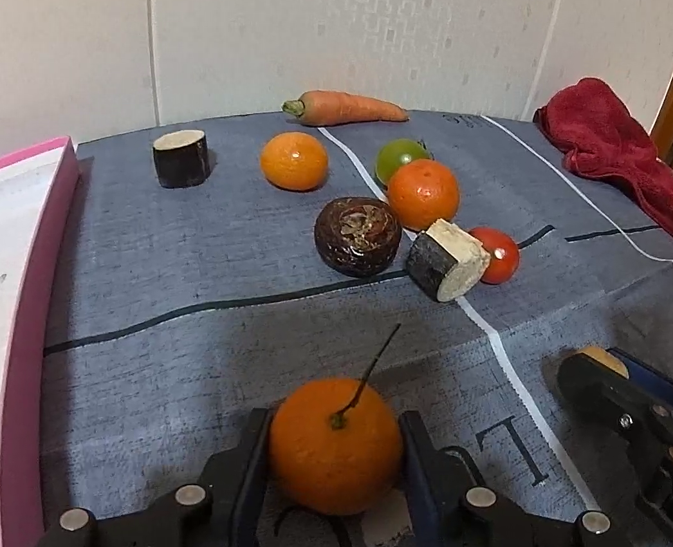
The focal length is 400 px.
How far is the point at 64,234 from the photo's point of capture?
0.182m

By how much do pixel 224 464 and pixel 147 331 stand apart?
8.2cm

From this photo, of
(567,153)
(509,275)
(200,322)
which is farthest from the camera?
(567,153)

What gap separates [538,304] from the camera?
18.0cm

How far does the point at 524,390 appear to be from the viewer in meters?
0.144

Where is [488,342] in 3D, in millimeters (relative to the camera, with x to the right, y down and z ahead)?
(65, 29, 159)

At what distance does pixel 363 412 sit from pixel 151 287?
11.4 centimetres

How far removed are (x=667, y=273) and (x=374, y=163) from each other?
22.7cm

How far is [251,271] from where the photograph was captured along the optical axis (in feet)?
0.578

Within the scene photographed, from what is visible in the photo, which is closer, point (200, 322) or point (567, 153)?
point (200, 322)

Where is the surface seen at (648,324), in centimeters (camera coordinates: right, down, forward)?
(18.8, 2.4, 18.2)

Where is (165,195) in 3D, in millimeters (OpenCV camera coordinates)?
(-100, -48, 215)

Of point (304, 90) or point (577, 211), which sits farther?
point (304, 90)

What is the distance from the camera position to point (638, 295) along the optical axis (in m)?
0.196

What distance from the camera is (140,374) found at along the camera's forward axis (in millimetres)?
131

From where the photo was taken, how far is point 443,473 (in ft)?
0.264

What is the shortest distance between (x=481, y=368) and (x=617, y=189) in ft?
1.017

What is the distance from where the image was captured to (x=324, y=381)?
0.110 metres

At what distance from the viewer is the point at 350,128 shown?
12.04 inches

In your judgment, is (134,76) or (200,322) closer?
(200,322)

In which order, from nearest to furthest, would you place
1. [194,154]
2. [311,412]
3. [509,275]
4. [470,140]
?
[311,412] < [509,275] < [194,154] < [470,140]

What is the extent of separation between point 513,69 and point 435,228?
319 mm

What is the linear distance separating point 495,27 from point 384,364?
0.363 meters
